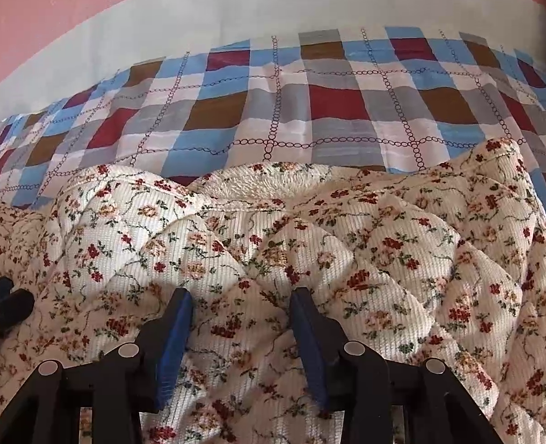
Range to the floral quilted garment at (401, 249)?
About 4.2 inches from the camera.

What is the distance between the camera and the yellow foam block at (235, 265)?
I can't spot any yellow foam block.

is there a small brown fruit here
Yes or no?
No.

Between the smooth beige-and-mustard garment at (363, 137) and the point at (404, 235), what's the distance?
This photo doesn't show any smooth beige-and-mustard garment.

